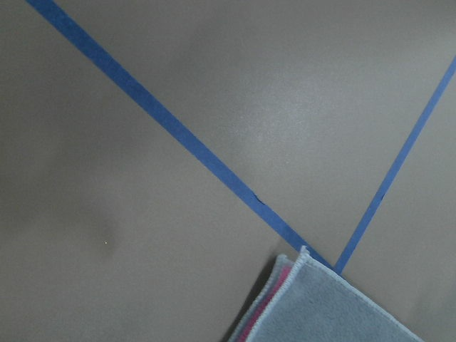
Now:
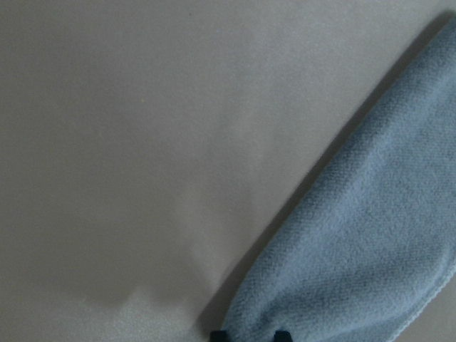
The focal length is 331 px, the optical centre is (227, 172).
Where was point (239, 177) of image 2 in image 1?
out of view
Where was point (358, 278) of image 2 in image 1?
out of view
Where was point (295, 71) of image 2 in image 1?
out of view
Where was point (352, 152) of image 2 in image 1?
out of view
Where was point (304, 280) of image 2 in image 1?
out of view
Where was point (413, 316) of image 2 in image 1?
out of view
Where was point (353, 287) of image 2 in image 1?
out of view
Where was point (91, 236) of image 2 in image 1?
out of view
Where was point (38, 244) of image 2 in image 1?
out of view
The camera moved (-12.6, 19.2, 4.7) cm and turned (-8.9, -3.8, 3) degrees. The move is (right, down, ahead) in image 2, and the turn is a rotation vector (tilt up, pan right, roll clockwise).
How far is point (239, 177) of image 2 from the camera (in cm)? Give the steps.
Same point in image 1: out of view, so can't triangulate
Depth ≈ 15.8 cm
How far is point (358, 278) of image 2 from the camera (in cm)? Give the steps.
Same point in image 1: out of view, so can't triangulate
Depth ≈ 18.4 cm
